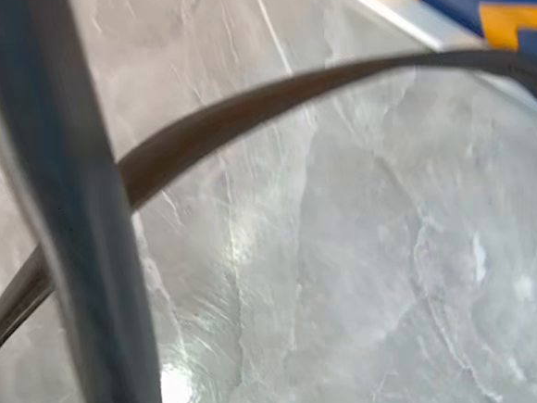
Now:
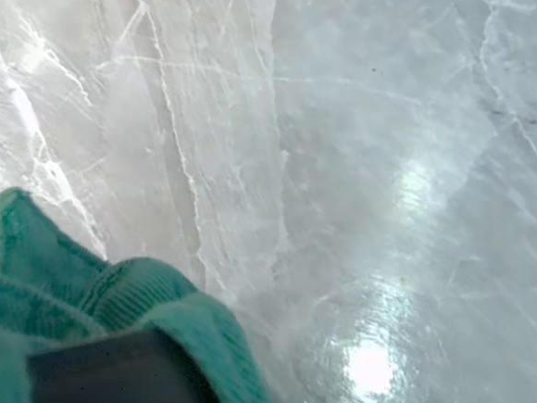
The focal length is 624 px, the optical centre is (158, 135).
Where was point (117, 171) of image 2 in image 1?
[193, 275]
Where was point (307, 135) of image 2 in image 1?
[314, 278]
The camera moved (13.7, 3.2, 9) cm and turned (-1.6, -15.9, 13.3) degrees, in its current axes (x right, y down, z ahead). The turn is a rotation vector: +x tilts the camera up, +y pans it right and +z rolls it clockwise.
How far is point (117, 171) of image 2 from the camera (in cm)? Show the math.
Match in image 1: (193, 275)
Lens distortion: small, but non-square pixels can throw off triangulation
Depth ≈ 22.4 cm
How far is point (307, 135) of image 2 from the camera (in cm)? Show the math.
Match in image 1: (314, 278)
Lens distortion: small, but non-square pixels can throw off triangulation
Depth ≈ 21.6 cm
